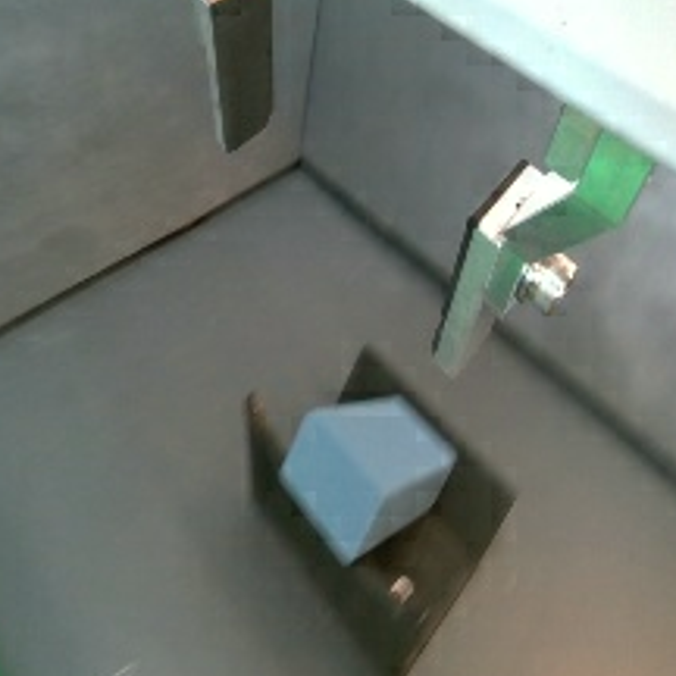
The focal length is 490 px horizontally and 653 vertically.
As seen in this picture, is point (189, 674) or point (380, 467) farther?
point (189, 674)

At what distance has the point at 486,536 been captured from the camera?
0.969 ft

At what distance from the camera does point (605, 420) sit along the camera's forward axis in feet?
1.227

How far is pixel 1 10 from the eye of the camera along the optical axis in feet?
1.184

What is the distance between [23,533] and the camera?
11.17 inches

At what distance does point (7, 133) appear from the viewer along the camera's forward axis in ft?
1.190

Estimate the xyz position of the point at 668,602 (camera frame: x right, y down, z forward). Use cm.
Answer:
(19.5, 11.7, 30.4)

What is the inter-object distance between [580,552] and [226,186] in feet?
1.202

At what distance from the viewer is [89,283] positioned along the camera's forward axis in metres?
0.402

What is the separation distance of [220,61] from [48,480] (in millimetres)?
258

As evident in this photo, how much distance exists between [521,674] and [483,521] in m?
0.062

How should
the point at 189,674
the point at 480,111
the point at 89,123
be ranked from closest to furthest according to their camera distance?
the point at 189,674, the point at 89,123, the point at 480,111

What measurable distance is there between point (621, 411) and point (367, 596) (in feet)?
0.774

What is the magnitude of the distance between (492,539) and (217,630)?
0.171m

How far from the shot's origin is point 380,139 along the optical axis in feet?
1.565

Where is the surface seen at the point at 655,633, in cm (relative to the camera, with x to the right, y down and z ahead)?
(18.1, 12.6, 29.3)

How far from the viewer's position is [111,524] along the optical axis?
29.4cm

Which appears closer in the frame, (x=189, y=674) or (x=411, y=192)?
(x=189, y=674)

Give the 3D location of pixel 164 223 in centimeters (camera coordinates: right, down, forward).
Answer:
(-15.7, -7.8, 43.2)

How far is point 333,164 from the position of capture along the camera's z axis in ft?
1.640

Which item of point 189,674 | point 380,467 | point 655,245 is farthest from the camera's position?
point 655,245

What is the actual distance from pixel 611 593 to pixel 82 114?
0.465m

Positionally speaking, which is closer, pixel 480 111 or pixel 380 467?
pixel 380 467
